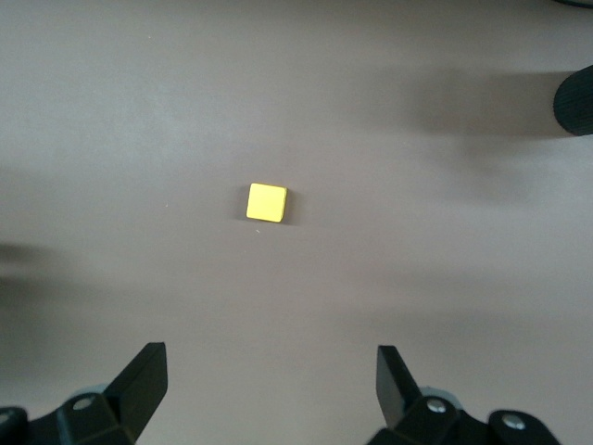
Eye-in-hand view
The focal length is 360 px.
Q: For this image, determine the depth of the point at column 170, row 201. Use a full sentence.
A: Measured from the camera, the point at column 170, row 201 is 56.6 centimeters away.
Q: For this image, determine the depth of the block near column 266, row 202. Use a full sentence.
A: From where the picture was taken, the block near column 266, row 202 is about 51.4 centimeters away.
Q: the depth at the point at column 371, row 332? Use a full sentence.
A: Measured from the camera, the point at column 371, row 332 is 58.2 centimeters away.
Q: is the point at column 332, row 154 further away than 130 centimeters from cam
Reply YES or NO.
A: NO
